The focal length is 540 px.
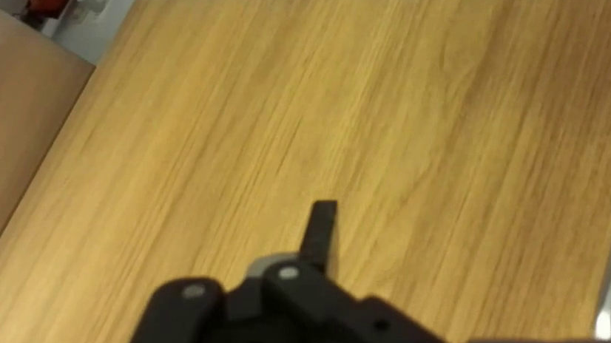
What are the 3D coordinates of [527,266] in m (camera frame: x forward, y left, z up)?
(0.185, -0.079, -0.034)

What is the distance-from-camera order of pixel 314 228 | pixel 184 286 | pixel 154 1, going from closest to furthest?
pixel 184 286, pixel 314 228, pixel 154 1

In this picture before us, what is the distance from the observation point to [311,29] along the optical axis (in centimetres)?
31.0

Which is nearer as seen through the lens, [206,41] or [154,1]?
[206,41]

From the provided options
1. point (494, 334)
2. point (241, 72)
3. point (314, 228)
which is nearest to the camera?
point (314, 228)

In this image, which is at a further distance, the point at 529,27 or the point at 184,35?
the point at 184,35

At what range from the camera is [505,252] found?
192 millimetres

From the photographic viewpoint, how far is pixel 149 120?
37.8 centimetres

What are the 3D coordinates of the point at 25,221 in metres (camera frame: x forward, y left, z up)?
(0.423, 0.200, -0.035)

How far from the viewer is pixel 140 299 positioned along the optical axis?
310 millimetres

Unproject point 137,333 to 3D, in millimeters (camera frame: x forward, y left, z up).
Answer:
(103, 29, -29)

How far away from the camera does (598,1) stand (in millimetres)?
203

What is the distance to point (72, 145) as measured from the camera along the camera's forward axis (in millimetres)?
427

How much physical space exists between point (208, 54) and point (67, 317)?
18.1cm

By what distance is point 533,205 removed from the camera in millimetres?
192

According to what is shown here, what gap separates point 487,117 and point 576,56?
0.042 metres

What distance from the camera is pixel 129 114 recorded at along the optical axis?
1.302 feet

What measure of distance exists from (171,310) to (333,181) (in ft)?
0.513

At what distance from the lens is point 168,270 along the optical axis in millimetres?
306

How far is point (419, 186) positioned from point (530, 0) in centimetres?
9.5

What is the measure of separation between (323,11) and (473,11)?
0.321 feet

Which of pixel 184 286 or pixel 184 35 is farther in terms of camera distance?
pixel 184 35

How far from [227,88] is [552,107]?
0.200 meters
